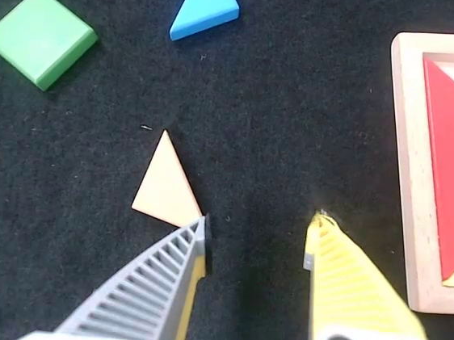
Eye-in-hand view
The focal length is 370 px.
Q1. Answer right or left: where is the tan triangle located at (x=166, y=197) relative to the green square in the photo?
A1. right

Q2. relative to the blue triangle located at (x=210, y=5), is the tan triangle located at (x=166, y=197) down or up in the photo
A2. down

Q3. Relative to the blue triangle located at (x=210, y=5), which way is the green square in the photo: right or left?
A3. left

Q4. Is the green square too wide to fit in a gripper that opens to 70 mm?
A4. no

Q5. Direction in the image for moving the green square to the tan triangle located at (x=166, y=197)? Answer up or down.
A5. down

